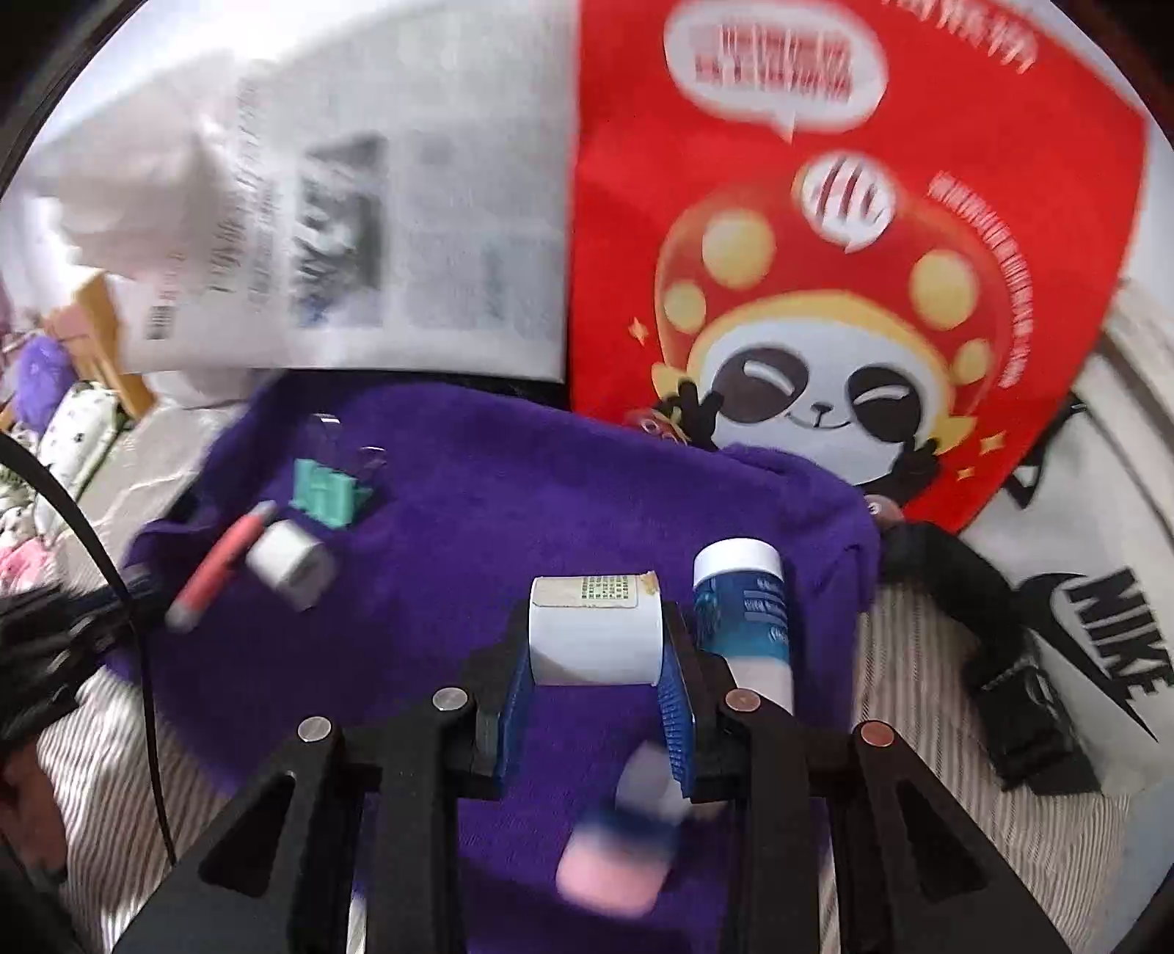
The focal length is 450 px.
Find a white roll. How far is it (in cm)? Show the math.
Position in the image: (595, 632)
Edges: (528, 632), (663, 628)
Span in pixels = √((663 − 528)² + (632 − 628)²) = 135 px
Real span ≈ 3.0 cm
Distance = focal length × real span ÷ span in pixels = 450 × 3.0 ÷ 135 = 10.0 cm
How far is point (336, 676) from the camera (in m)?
0.152
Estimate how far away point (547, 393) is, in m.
0.221
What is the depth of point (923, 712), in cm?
15.0
